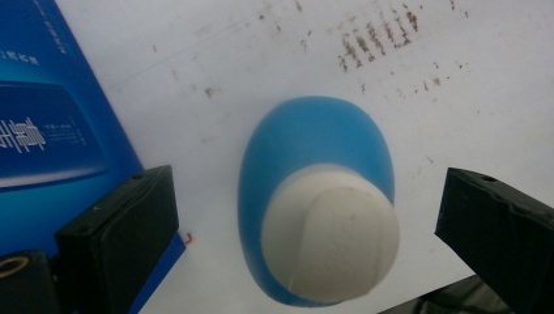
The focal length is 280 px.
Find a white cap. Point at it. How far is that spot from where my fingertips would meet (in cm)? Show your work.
Where the fingertips would meet: at (301, 176), depth ≈ 11.4 cm
White cap: at (331, 233), depth ≈ 5.8 cm
Ahead = object depth − fingertip depth = 5.8 − 11.4 = -5.6 cm
Right of the fingertips ≈ 0.1 cm
Down from the fingertips ≈ 0.8 cm
Distance = √(ahead² + right² + down²) = √((-5.6)² + 0.1² + 0.8²) = 5.7 cm
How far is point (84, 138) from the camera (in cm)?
19.7
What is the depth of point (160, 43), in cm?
23.9
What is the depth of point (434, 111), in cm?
24.4
